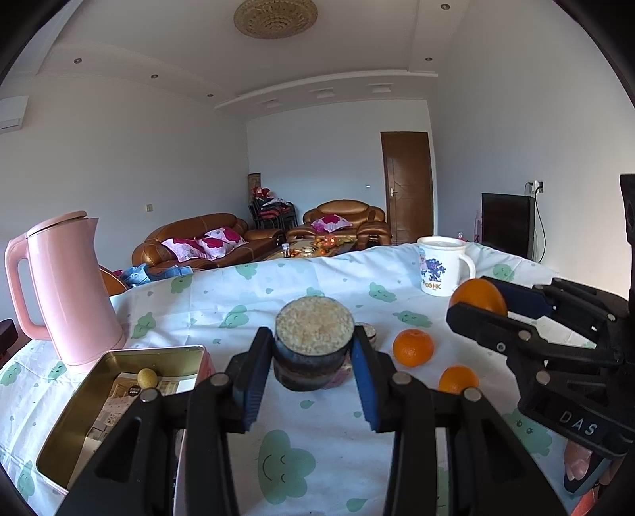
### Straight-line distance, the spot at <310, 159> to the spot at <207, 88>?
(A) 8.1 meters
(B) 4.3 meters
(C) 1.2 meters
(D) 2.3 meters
D

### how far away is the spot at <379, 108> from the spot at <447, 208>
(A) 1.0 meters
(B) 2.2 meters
B

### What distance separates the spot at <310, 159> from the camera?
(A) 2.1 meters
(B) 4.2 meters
B

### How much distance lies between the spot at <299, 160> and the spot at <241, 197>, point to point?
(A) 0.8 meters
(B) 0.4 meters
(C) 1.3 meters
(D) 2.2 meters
C

